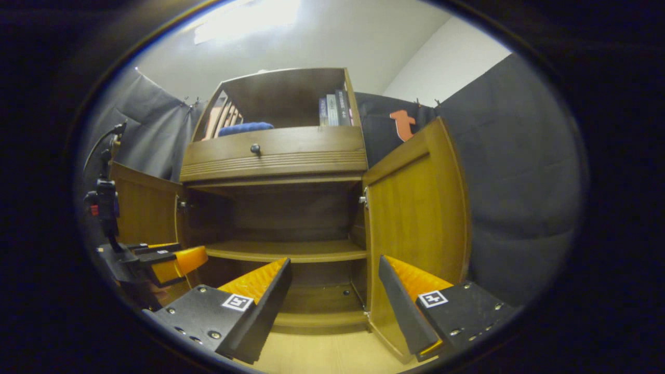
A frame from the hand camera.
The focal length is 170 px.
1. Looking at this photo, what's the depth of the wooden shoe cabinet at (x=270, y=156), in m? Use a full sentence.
Looking through the camera, the wooden shoe cabinet at (x=270, y=156) is about 0.379 m away.
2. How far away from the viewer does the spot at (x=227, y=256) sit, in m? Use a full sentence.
From the lens, the spot at (x=227, y=256) is about 0.345 m away.
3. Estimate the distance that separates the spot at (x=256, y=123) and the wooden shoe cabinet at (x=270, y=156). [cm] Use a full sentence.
The direct distance between the spot at (x=256, y=123) and the wooden shoe cabinet at (x=270, y=156) works out to 17.0 cm.
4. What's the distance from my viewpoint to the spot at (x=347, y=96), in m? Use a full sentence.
From the lens, the spot at (x=347, y=96) is about 0.540 m away.
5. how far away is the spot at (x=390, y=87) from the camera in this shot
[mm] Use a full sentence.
The distance from the camera to the spot at (x=390, y=87) is 1957 mm.
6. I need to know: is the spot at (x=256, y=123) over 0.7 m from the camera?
no
